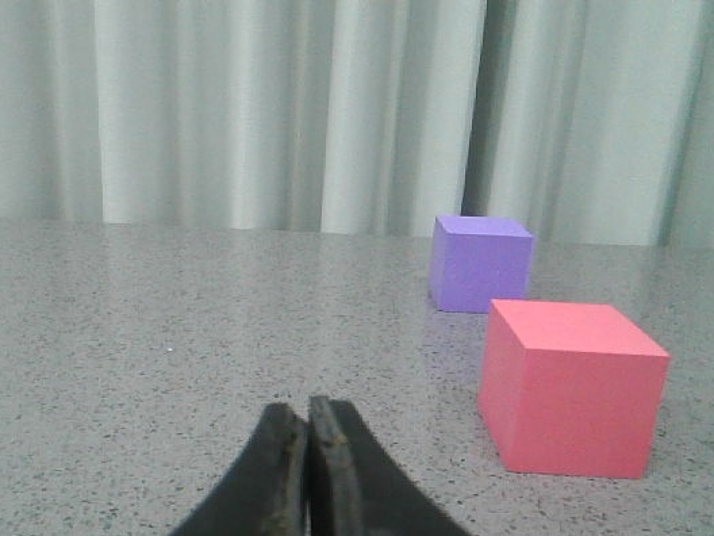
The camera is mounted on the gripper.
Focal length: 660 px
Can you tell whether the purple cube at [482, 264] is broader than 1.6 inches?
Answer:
Yes
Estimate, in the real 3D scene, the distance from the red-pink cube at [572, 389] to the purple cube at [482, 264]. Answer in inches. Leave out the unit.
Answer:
8.0
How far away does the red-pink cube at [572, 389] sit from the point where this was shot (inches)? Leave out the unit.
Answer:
11.1
